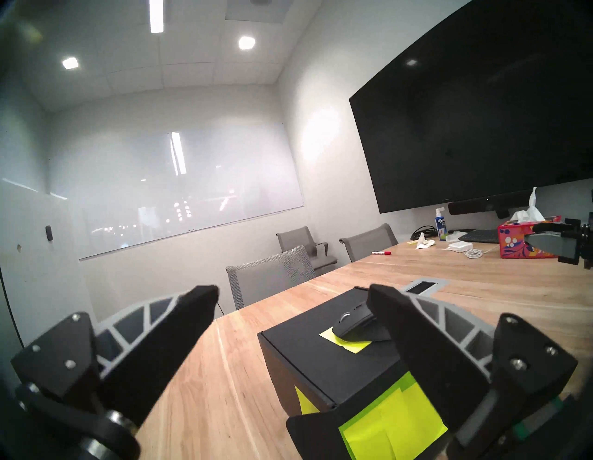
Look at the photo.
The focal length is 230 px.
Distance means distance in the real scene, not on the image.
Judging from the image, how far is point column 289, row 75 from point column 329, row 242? about 2.14 m
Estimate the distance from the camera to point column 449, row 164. about 1.16 m
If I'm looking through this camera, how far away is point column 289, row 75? about 2.64 m
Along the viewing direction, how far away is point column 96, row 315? about 2.03 m
